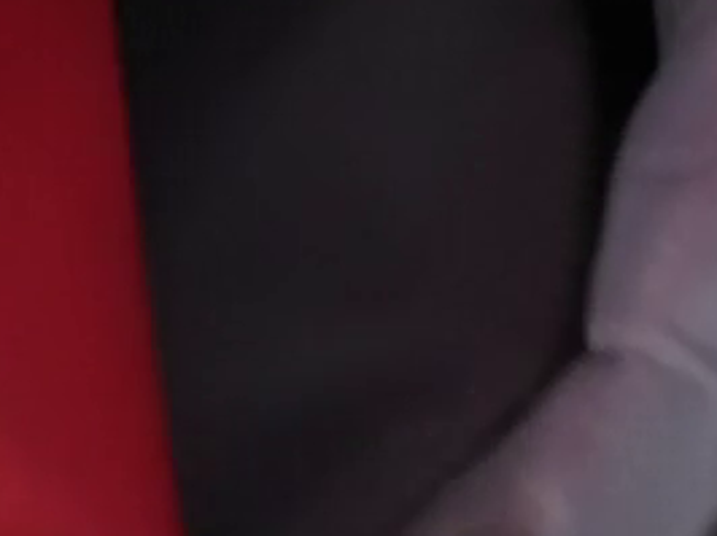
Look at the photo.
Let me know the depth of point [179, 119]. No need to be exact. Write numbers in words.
twenty-four centimetres
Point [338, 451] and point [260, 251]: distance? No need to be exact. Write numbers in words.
four centimetres
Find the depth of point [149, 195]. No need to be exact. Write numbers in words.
twenty-four centimetres
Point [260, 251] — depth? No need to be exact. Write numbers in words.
twenty-four centimetres
